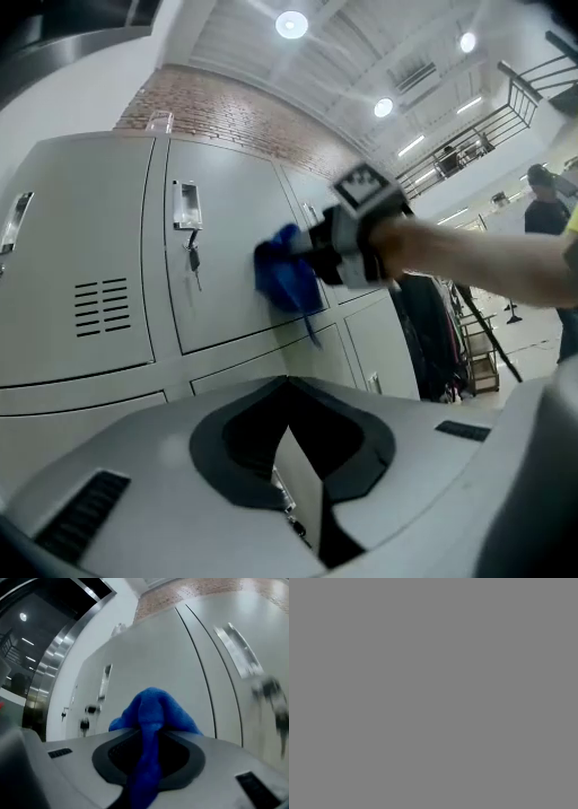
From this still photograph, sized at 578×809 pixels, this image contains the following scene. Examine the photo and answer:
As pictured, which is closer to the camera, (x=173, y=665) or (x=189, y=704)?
(x=189, y=704)

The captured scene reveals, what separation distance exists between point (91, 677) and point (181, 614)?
34.7 centimetres

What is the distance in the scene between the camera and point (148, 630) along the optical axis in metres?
0.185

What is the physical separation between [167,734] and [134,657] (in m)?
0.160

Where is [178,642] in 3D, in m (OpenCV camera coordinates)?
(0.059, -0.088, 0.126)

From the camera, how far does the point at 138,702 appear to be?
3.98 inches

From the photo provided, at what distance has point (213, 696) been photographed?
82mm

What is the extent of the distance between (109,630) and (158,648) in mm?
885

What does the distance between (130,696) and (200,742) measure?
0.404 feet

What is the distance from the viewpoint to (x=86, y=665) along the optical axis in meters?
0.387

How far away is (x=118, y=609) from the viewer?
0.862m

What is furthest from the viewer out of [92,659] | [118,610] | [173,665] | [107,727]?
[118,610]

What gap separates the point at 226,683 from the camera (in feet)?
0.249

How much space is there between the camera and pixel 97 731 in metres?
0.180

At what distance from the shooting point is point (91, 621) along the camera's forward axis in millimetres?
536

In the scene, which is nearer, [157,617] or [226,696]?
[226,696]

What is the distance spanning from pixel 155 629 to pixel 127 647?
90 mm

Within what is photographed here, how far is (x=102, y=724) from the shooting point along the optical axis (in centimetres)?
17.7

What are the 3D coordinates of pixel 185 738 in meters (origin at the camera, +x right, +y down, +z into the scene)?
(0.036, 0.041, 0.068)

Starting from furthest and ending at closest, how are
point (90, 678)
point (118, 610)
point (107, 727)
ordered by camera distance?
point (118, 610) > point (90, 678) > point (107, 727)

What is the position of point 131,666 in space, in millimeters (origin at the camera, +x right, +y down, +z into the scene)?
(-27, -56, 172)

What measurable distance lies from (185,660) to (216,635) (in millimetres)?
72

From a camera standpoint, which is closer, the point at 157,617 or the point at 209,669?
the point at 209,669
